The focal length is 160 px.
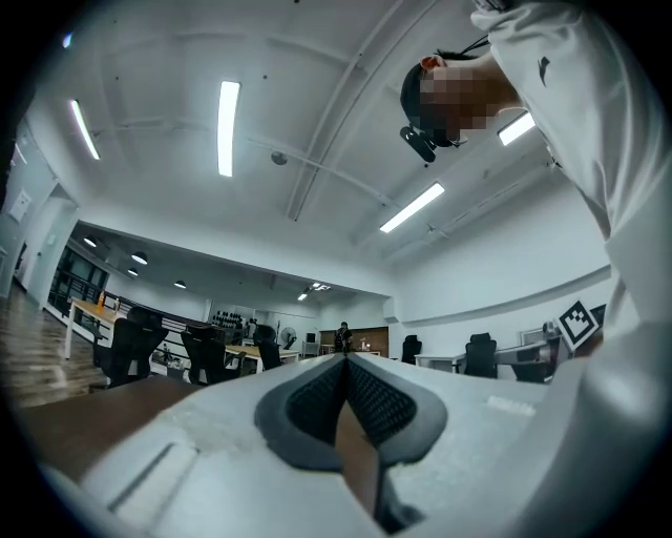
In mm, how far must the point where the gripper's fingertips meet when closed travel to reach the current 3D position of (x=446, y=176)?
2694

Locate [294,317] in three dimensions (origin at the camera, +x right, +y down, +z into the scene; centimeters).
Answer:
(-143.2, 139.1, 471.8)

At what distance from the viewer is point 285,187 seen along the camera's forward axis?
256.8cm

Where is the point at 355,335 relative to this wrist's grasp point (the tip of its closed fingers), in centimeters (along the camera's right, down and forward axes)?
(48.3, 199.0, 483.7)

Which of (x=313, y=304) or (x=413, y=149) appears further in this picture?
(x=313, y=304)

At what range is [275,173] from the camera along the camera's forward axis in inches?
90.18

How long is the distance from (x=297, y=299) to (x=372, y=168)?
4.14 metres

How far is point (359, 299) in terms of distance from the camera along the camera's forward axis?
16.755 feet

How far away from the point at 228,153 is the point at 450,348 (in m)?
4.39

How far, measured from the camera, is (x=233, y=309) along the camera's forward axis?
4.10m

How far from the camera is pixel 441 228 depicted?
2.67 metres

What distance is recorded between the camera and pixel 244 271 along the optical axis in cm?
436.9

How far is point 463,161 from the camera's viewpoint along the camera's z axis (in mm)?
1513

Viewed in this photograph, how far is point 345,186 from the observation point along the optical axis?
2.47 metres

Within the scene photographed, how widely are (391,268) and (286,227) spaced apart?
8.945 ft

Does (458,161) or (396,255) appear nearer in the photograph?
(458,161)

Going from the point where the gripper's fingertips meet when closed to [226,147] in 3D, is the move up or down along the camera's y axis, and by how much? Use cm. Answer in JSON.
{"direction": "up", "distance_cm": 144.9}

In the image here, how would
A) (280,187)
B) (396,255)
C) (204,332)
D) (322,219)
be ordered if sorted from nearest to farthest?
(204,332) → (280,187) → (322,219) → (396,255)

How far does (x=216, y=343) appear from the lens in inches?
45.80

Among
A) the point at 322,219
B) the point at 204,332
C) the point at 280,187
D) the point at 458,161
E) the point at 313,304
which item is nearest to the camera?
the point at 204,332

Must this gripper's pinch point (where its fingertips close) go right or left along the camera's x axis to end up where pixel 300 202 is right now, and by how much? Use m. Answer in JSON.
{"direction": "left", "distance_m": 0.738}

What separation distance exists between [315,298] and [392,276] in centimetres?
261.4

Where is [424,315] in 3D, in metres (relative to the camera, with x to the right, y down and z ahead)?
(1.723, 0.867, 2.948)

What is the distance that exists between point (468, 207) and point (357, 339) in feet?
14.87

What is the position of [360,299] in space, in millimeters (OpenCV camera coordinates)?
(662, 871, 5077)

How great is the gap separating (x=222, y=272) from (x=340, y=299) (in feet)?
12.98

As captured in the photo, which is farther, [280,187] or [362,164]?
[280,187]
